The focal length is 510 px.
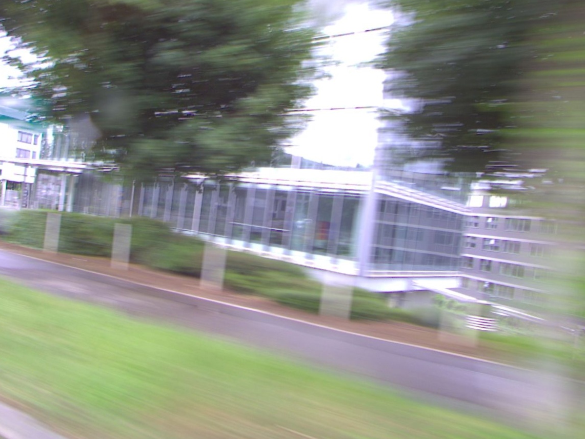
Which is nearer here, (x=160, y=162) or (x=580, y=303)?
(x=580, y=303)

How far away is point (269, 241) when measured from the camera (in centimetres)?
2707

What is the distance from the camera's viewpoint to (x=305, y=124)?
475 inches

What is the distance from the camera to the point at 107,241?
11.9 meters

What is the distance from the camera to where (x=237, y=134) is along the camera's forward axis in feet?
36.5

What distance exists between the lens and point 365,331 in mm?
8052

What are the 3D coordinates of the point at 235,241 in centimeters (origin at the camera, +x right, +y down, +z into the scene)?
(-331, 123, 2867)

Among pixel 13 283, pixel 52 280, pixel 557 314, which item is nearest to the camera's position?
pixel 557 314

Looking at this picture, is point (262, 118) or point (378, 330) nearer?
point (378, 330)

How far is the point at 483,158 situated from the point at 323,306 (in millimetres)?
3436

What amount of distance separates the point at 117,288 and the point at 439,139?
21.0 feet

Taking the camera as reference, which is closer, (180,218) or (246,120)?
(246,120)

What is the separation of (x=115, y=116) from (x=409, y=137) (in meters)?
5.74

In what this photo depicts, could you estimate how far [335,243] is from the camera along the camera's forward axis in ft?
80.3

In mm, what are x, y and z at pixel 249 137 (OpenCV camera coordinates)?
(-922, -1679, 10810)

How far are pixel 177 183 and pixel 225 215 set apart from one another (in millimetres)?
21004

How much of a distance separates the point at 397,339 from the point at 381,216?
17.4 m

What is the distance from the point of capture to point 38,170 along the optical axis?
41862 mm

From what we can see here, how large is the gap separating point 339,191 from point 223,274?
15.1m

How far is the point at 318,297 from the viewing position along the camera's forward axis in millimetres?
8738

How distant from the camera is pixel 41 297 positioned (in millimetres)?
6546

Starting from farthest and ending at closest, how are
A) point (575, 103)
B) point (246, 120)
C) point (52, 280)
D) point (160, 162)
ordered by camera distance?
point (246, 120)
point (160, 162)
point (52, 280)
point (575, 103)

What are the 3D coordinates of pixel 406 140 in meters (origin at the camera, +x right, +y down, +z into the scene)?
(2.09, -1.40, 9.59)
